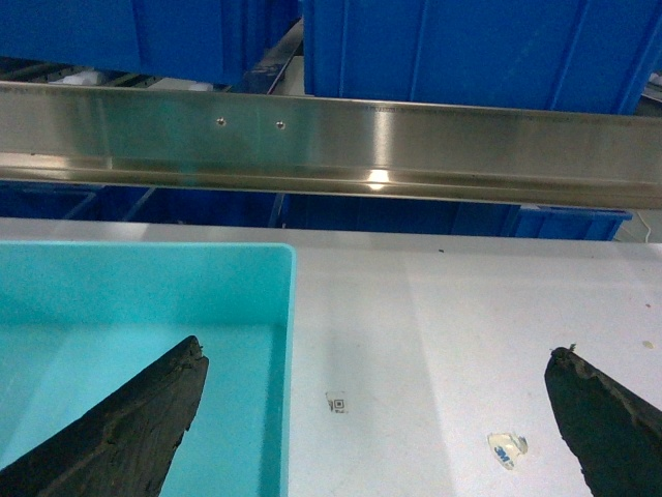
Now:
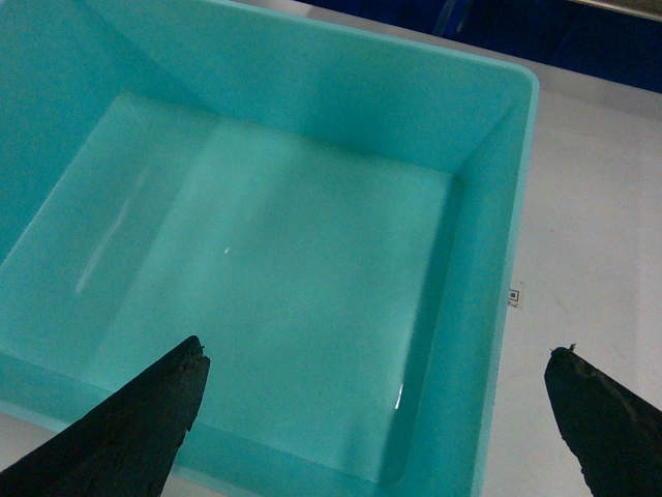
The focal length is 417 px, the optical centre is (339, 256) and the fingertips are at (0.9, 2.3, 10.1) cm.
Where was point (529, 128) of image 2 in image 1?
[292, 278]
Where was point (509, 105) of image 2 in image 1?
[284, 267]
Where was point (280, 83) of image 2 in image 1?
[125, 289]
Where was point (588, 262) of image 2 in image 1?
[389, 360]
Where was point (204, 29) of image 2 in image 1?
[49, 263]
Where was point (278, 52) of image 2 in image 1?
[117, 268]
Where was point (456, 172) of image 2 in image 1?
[275, 321]
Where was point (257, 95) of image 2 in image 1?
[105, 301]
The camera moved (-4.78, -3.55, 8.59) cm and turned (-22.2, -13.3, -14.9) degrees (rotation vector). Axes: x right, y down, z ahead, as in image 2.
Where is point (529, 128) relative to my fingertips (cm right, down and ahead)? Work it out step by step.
In image 1: (292, 278)
Lens distortion: small
With the camera's turn undone = (292, 278) rotated by (22.2, 13.3, 14.9) degrees = (407, 111)
Shift in x = 407 - 529 = -122 px
Pixels from centre = 407 - 339 = 68 px
Depth = (focal length × move right - pixels from centre × move ahead) / shift = (417 × (-4.78) - 68 × 8.59) / (-122) = (-1993.26 - 584.12) / (-122) = -2577.38 / (-122) = 21.1 cm
Right of the camera = (x - centre x) × depth / focal length = (529 - 339) × 21.1 / 417 = 9.6 cm
Down from the camera = (y - centre y) × depth / focal length = (128 - 256) × 21.1 / 417 = -6.5 cm
From the fingertips = (right, down, depth) - fingertips = (9.6, -6.5, 21.1) - (0.9, 2.3, 10.1) = (8.7, -8.8, 11.0) cm
Would the fingertips close on that exact spot? no
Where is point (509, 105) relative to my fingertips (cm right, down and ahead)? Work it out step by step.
In image 1: (284, 267)
Lens distortion: small
With the camera's turn undone = (284, 267) rotated by (22.2, 13.3, 14.9) degrees = (402, 97)
Shift in x = 402 - 509 = -107 px
Pixels from centre = 402 - 339 = 63 px
Depth = (focal length × move right - pixels from centre × move ahead) / shift = (417 × (-4.78) - 63 × 8.59) / (-107) = (-1993.26 - 541.17) / (-107) = -2534.43 / (-107) = 23.7 cm
Right of the camera = (x - centre x) × depth / focal length = (509 - 339) × 23.7 / 417 = 9.7 cm
Down from the camera = (y - centre y) × depth / focal length = (105 - 256) × 23.7 / 417 = -8.6 cm
From the fingertips = (right, down, depth) - fingertips = (9.7, -8.6, 23.7) - (0.9, 2.3, 10.1) = (8.8, -10.9, 13.6) cm
Would the fingertips close on that exact spot? no
